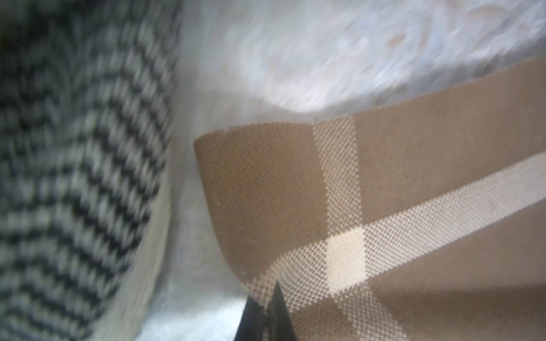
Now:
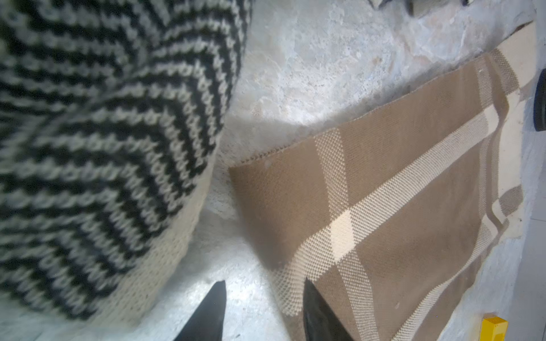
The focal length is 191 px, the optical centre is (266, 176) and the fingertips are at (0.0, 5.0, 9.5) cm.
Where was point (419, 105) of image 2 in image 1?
[500, 96]
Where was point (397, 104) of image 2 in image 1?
[458, 91]
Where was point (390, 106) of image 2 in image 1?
[445, 93]
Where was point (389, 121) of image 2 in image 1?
[441, 115]
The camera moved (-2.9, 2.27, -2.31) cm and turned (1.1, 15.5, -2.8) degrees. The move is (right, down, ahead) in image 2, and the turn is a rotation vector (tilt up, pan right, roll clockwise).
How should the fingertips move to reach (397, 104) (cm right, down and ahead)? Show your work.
Match in image 1: (458, 91)
Lens distortion: small
With the camera's turn undone = (458, 91) rotated by (-1.1, -15.5, 2.8) degrees = (377, 117)
Parallax in x = 377 − 397 = -20 px
Pixels from centre = 377 − 266 = 111 px
Depth = (focal length × move right − pixels from centre × move ahead) / parallax = (191 × (-2.9) − 111 × (-2.31)) / (-20) = (-553.9 − (-256.41)) / (-20) = -297.49 / (-20) = 14.9 cm
Right of the camera ≈ 10.2 cm
Down from the camera ≈ -5.3 cm
Offset = (right, down, depth) − fingertips = (10.2, -5.3, 14.9) − (0.0, 5.0, 9.5) = (10.2, -10.3, 5.4) cm
Would closing now pinch that exact spot? no
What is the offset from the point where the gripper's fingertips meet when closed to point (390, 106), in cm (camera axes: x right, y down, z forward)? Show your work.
Match in image 1: (445, 93)
Lens distortion: small
With the camera's turn undone = (445, 93) rotated by (-1.1, -15.5, 2.8) degrees = (368, 118)
Parallax in x = 368 − 390 = -22 px
Pixels from centre = 368 − 266 = 102 px
Depth = (focal length × move right − pixels from centre × move ahead) / parallax = (191 × (-2.9) − 102 × (-2.31)) / (-22) = (-553.9 − (-235.62)) / (-22) = -318.28 / (-22) = 14.5 cm
Right of the camera ≈ 9.4 cm
Down from the camera ≈ -5.0 cm
Offset = (right, down, depth) − fingertips = (9.4, -5.0, 14.5) − (0.0, 5.0, 9.5) = (9.4, -10.0, 5.0) cm
Would closing now pinch that exact spot? no
